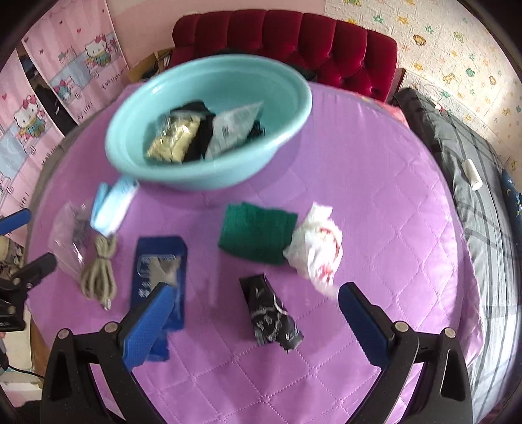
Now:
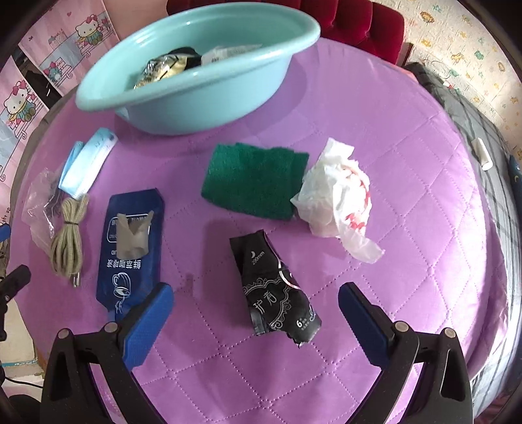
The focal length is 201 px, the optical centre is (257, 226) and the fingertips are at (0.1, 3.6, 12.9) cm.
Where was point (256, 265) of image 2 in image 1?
[258, 298]
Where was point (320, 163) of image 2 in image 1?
[305, 226]
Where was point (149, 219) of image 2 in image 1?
[177, 262]
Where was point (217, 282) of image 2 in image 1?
[229, 309]
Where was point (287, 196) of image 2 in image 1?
[281, 248]
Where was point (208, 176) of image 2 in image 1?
[223, 232]
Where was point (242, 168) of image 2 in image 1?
[248, 226]
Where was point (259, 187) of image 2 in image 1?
[260, 241]
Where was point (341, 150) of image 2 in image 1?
[321, 213]
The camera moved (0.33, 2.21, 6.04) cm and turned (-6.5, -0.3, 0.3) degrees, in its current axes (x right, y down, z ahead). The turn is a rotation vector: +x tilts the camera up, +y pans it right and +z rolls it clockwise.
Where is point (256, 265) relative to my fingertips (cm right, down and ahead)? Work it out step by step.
Same point in image 1: (258, 298)
Lens distortion: small
With the camera's turn undone = (258, 298) rotated by (6.5, 0.3, -0.3) degrees = (259, 273)
Parallax in y = 273 - 265 = 8 px, too small to triangulate
Estimated depth ≈ 12.7 cm
Right of the camera = (x - centre x) * depth / focal length = (256 - 257) * 12.7 / 201 = -0.1 cm
Down from the camera = (y - centre y) * depth / focal length = (265 - 226) * 12.7 / 201 = 2.5 cm
From the fingertips = (right, down, depth) - fingertips = (-0.1, 2.5, 12.7) - (0.1, 3.6, 12.9) = (-0.2, -1.1, -0.2) cm
Between the fingers? maybe
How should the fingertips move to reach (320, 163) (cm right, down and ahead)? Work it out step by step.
Same point in image 1: (305, 226)
Lens distortion: too large to triangulate
Estimated depth ≈ 13.5 cm
Right of the camera ≈ 4.6 cm
Down from the camera ≈ -4.5 cm
From the fingertips = (right, down, depth) - fingertips = (4.6, -4.5, 13.5) - (0.1, 3.6, 12.9) = (4.5, -8.1, 0.6) cm
Between the fingers? no
